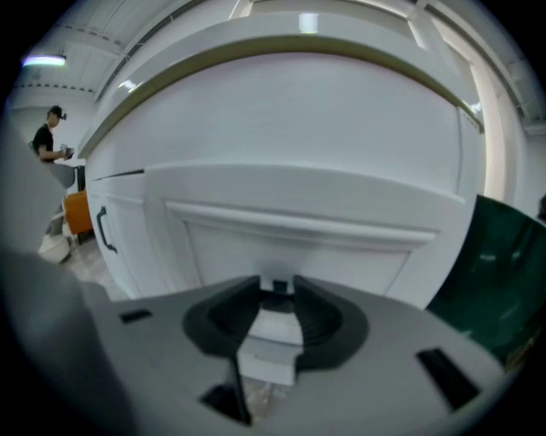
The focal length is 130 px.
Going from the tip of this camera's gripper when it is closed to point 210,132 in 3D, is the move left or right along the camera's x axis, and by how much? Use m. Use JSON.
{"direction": "left", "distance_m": 0.042}

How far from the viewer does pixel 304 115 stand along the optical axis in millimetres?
68

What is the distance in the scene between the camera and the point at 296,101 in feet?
0.215

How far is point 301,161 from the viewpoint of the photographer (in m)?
0.078

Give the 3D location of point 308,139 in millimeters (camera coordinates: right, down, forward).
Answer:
(21, -47, 72)

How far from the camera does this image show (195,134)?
0.083 meters

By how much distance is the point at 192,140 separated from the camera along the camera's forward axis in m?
0.085

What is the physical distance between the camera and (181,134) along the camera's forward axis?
8.5 cm

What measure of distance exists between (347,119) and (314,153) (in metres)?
0.032

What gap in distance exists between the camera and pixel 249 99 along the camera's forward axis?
0.228 feet

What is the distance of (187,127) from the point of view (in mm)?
82

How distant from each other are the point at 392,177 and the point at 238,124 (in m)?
0.114

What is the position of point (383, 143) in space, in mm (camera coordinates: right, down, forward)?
(71, -47, 63)

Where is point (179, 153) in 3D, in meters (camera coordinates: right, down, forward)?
(-0.083, -0.053, 0.091)

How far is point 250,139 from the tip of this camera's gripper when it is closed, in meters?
0.108

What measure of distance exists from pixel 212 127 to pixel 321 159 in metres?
0.082

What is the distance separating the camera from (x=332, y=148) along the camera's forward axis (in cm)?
7.2

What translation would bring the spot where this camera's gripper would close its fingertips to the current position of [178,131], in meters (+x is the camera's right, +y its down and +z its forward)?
(-0.077, -0.126, -0.022)

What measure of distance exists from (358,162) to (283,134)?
2.04 inches
